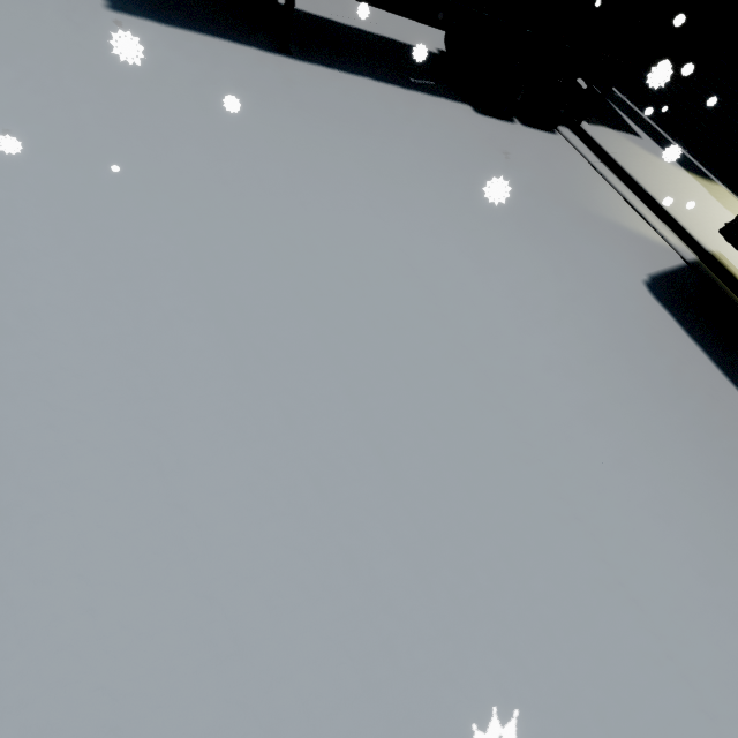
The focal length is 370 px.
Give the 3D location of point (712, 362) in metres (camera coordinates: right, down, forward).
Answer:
(5.51, -0.10, 5.93)

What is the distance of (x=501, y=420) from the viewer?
4.00 meters

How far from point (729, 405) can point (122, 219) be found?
8.31 m

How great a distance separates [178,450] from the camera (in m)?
2.85

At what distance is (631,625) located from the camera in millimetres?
3311

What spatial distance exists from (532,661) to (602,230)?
7142 mm

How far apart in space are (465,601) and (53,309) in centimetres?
416

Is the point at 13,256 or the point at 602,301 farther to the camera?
the point at 602,301

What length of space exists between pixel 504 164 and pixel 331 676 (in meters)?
8.04

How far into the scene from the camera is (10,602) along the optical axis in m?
2.18

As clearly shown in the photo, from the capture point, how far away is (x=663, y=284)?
669cm

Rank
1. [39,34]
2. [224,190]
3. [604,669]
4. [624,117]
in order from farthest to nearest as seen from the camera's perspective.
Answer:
[624,117] > [39,34] > [224,190] > [604,669]

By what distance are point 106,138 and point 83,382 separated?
10.2 feet

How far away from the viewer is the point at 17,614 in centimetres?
217

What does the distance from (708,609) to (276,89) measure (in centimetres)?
860

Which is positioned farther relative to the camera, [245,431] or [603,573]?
[603,573]

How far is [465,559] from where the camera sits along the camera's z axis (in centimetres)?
314

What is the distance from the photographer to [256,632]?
2471mm

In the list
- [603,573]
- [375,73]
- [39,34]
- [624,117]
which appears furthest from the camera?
[624,117]

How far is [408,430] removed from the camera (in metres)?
3.58

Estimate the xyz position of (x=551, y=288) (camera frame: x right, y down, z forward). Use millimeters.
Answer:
(2726, -1195, 5504)

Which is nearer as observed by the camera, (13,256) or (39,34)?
(13,256)

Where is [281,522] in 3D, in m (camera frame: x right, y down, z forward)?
(-0.67, 1.18, 2.84)
